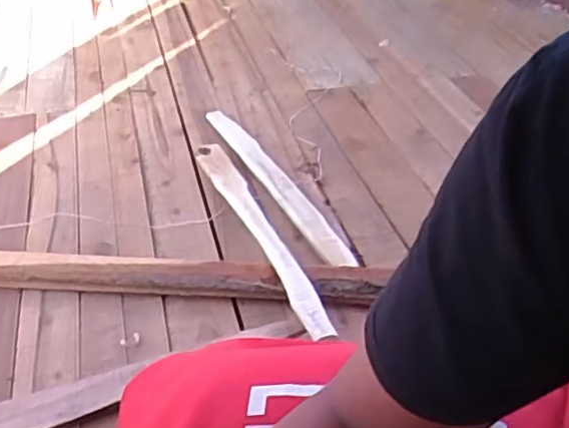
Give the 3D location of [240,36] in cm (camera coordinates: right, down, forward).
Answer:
(-10.2, -41.4, 148.0)

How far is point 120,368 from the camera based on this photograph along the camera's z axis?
0.705 metres

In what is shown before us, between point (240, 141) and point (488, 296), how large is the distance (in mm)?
849

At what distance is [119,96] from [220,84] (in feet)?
0.658

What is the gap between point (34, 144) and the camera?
3.623 feet

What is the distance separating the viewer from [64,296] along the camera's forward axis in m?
0.806

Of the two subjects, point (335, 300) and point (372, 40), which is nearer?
point (335, 300)

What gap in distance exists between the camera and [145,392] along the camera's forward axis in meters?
0.621

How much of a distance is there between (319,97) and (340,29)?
0.322m

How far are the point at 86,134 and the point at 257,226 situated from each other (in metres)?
0.418

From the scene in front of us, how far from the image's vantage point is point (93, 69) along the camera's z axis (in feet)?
4.234

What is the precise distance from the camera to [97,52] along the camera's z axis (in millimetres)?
1341

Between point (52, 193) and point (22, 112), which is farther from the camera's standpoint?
point (22, 112)

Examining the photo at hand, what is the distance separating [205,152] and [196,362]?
54.4 cm

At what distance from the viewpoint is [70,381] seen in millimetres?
704

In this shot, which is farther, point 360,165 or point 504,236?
point 360,165

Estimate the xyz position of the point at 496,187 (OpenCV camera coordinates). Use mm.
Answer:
(89, -11, 270)

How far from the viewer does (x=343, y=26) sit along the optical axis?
5.057 feet

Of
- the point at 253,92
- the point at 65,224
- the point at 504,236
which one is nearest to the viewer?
the point at 504,236

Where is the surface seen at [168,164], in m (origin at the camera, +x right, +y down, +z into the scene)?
(-0.193, -0.082, 1.063)

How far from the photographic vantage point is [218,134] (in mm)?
1147

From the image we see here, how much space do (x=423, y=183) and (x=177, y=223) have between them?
1.336 feet

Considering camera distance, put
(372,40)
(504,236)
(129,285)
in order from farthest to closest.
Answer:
(372,40) > (129,285) > (504,236)
